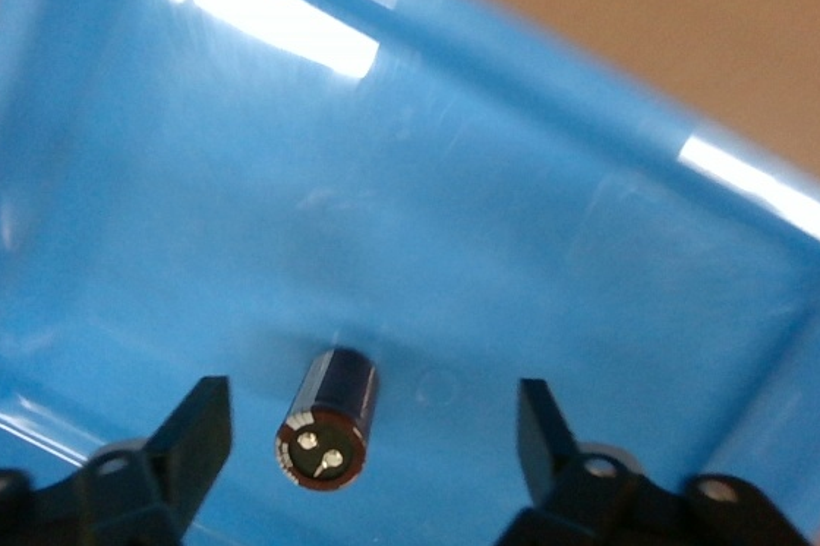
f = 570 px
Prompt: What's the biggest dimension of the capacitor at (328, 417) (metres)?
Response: around 0.051 metres

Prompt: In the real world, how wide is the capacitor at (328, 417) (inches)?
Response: Maybe 1.0 inches.

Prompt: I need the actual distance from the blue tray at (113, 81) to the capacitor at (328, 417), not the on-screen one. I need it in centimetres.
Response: About 14.2 centimetres apart.

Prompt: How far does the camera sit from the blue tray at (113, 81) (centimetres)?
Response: Roughly 20.6 centimetres from the viewpoint.

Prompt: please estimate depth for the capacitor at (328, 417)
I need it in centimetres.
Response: Close to 17.5 centimetres.

